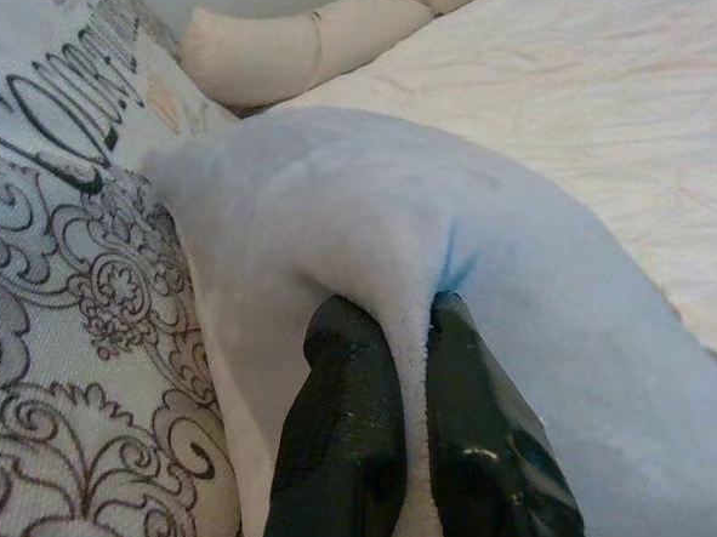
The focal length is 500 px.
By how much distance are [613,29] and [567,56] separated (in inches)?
3.22

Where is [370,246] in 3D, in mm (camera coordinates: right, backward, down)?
(2, -86, -4)

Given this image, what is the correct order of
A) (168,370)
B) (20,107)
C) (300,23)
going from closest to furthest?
(168,370), (20,107), (300,23)

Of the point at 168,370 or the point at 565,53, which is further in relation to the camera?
the point at 565,53

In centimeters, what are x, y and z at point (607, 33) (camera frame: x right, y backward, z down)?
(36.3, -72.9, -34.3)

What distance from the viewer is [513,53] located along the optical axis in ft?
2.624

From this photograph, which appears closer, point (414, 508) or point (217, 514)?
point (414, 508)

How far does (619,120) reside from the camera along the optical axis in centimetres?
56.3

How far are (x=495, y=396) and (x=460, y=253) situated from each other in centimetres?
3.8

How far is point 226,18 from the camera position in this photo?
0.984 meters

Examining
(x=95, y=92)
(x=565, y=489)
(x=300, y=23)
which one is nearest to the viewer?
(x=565, y=489)

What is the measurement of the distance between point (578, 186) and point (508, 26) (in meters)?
0.514

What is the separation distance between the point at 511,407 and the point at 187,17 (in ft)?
3.789

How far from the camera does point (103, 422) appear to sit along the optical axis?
14.4 cm

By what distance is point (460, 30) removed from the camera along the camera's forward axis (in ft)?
3.142

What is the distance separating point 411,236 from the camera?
0.086 metres

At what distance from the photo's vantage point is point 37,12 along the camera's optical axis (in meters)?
0.359

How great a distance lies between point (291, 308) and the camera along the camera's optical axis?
121 mm

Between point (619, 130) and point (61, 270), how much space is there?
56.4cm

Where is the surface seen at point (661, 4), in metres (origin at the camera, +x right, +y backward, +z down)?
(0.442, -0.732, -0.386)

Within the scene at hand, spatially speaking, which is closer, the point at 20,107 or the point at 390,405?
the point at 390,405

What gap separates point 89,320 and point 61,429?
0.162 ft

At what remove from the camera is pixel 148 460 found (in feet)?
0.488
